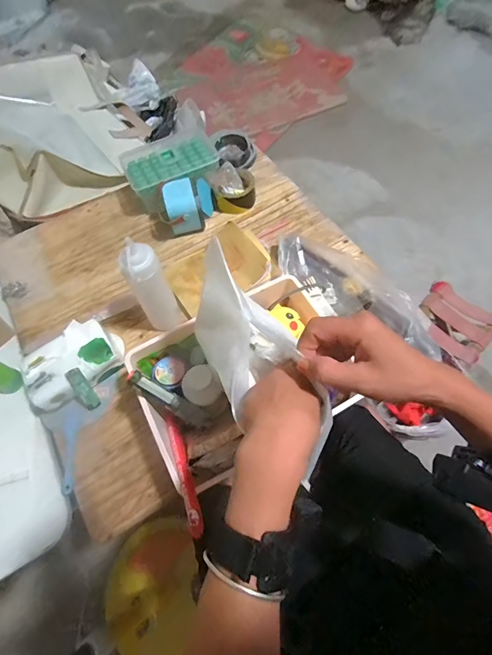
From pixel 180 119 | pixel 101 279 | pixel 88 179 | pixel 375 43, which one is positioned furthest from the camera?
pixel 375 43

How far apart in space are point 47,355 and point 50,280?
20.9 cm

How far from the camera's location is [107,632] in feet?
2.823

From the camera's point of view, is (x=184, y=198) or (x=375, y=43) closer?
(x=184, y=198)

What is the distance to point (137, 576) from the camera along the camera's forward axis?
36.20 inches

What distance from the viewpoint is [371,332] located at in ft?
0.936

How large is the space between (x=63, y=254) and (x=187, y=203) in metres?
0.284

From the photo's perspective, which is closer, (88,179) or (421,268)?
(88,179)

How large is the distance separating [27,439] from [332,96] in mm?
1946

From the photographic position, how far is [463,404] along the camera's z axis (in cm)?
28.3

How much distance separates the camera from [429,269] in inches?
52.35

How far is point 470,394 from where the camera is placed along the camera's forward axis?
0.288 m

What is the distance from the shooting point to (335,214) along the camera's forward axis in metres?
1.390

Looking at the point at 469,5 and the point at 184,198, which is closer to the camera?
the point at 184,198

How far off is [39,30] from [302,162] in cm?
177.9

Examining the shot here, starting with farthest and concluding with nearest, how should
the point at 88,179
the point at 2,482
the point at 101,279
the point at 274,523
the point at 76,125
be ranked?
the point at 76,125 > the point at 88,179 > the point at 101,279 > the point at 2,482 > the point at 274,523

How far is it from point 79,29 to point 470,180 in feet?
6.616

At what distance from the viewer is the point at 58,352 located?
0.579 meters

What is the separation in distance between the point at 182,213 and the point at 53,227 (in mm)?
311

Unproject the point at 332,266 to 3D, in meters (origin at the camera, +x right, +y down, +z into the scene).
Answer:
(0.158, -0.112, 0.651)

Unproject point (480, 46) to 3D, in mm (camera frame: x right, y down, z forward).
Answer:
(1202, -1441, 1826)

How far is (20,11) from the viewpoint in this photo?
1.926 meters

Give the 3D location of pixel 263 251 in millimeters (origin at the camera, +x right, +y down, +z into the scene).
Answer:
(34, -151, 713)
